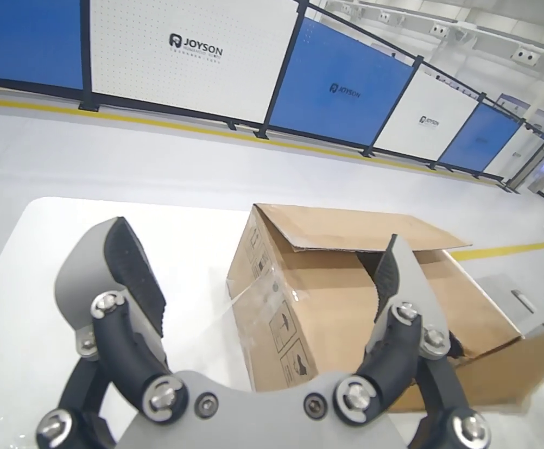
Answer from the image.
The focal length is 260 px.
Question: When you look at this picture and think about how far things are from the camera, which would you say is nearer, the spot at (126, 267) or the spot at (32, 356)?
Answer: the spot at (126, 267)

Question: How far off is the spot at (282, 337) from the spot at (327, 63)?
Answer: approx. 2637 mm

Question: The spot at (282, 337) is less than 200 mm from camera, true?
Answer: no

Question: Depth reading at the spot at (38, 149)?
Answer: approx. 1388 mm

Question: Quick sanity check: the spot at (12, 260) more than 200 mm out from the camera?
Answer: yes

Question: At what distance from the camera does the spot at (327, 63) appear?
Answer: approx. 2320 mm

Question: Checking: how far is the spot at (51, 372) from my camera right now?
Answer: approx. 260 mm

